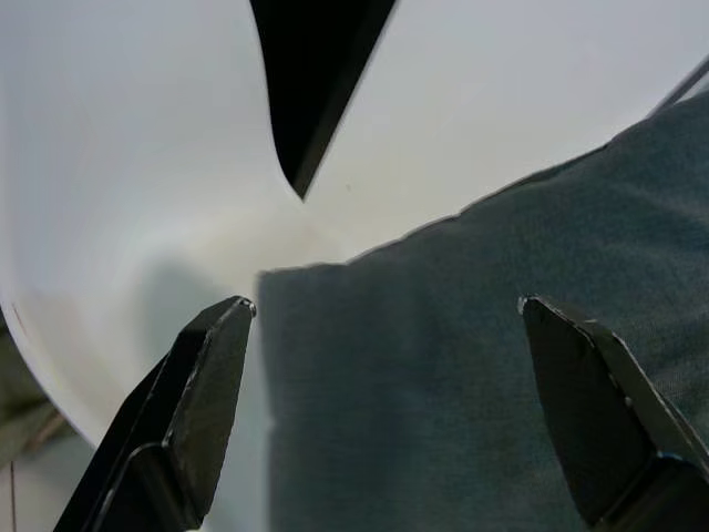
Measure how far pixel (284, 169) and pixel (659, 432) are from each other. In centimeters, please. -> 64.5 centimeters
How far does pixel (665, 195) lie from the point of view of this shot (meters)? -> 0.167 meters
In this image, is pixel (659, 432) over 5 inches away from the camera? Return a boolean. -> False
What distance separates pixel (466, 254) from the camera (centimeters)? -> 18.5 centimeters
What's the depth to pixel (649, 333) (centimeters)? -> 13.8 centimeters
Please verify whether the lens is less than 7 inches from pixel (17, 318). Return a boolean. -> False
